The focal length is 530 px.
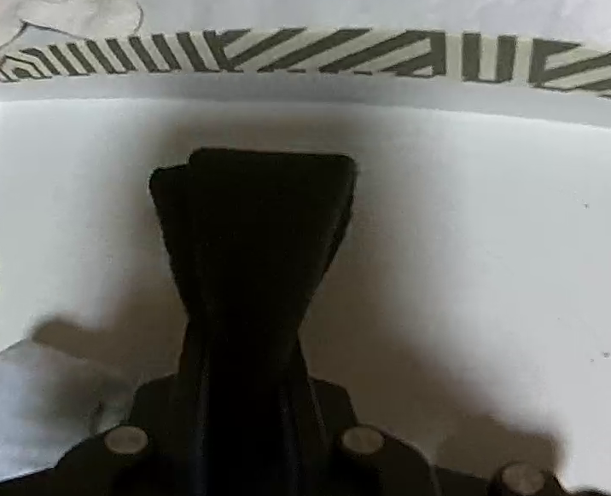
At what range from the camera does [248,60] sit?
0.163m

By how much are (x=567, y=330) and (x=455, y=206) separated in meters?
0.050

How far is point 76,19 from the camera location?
23.0 centimetres

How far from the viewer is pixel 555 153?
0.151m

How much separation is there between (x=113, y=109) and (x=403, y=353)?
149 millimetres

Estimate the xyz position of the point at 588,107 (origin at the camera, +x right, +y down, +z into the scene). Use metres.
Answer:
(0.090, -0.041, 0.142)

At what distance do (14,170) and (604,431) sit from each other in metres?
0.243

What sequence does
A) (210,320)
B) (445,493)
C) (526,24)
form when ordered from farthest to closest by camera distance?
1. (526,24)
2. (210,320)
3. (445,493)

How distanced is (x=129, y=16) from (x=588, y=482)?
26.0 cm

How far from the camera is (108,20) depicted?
0.737 ft

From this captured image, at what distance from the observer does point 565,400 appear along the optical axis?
127 mm

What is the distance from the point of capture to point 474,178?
6.10 inches

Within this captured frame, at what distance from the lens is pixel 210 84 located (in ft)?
0.589

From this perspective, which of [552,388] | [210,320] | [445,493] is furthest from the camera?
[552,388]

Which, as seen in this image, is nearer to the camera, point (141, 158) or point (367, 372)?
point (367, 372)

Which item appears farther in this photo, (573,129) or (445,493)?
(573,129)

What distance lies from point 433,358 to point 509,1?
0.140m

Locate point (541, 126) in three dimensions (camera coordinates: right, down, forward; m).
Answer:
(0.077, -0.037, 0.154)

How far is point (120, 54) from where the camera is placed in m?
0.173

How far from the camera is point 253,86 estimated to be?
175 millimetres

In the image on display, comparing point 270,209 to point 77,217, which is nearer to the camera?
point 270,209

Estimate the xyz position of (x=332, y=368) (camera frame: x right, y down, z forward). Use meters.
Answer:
(0.008, 0.034, 0.146)

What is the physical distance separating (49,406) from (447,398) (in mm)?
107
